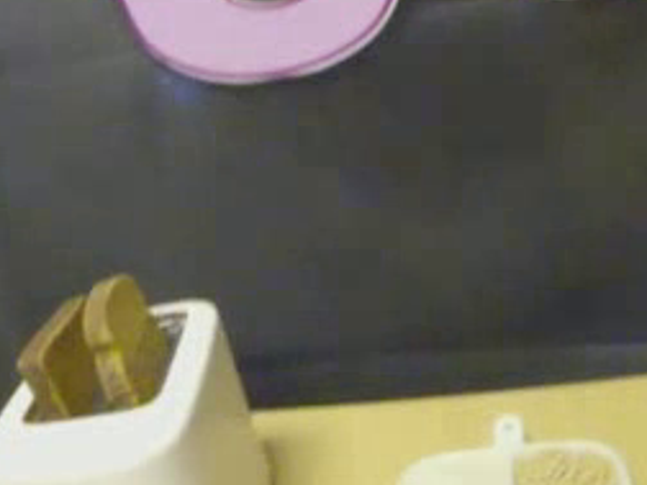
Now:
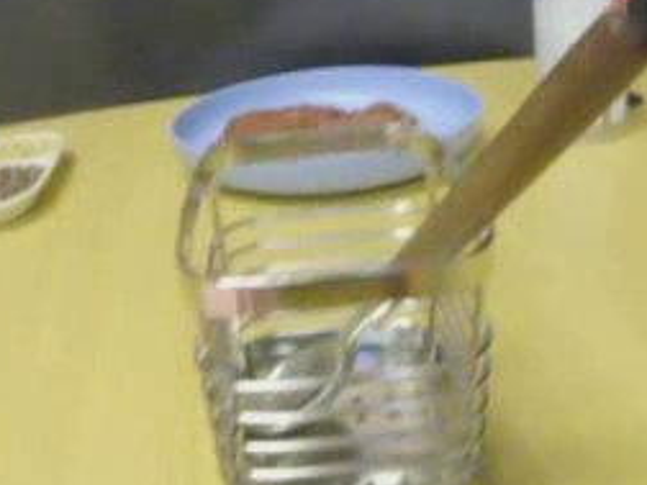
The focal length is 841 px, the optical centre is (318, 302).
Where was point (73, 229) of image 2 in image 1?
out of view
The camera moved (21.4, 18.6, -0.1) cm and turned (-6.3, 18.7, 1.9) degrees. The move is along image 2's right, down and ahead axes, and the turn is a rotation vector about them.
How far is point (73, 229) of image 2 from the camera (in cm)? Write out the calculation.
Match in image 1: out of view, so can't triangulate
Depth ~ 47.5 cm
